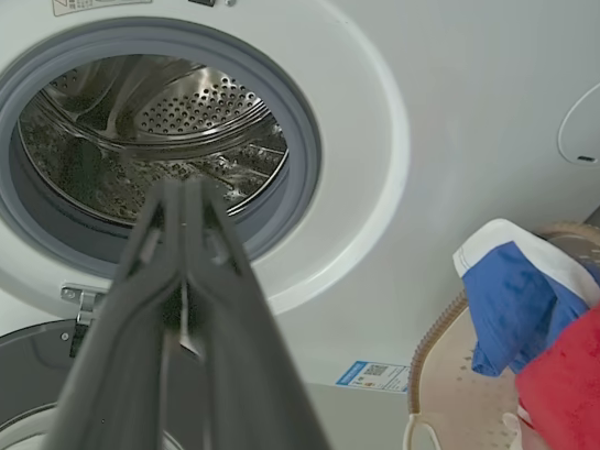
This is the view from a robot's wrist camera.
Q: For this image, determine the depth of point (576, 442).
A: It's roughly 51.6 cm from the lens.
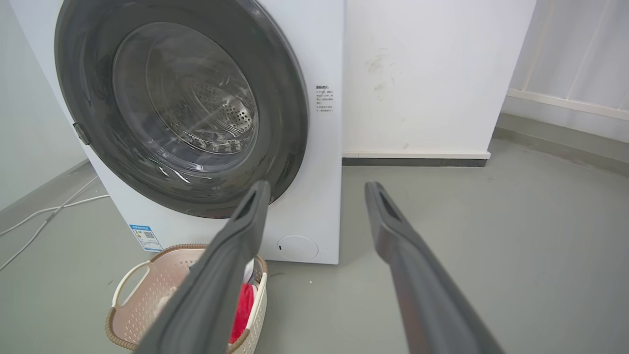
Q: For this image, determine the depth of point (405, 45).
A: It's roughly 89.6 cm from the lens.
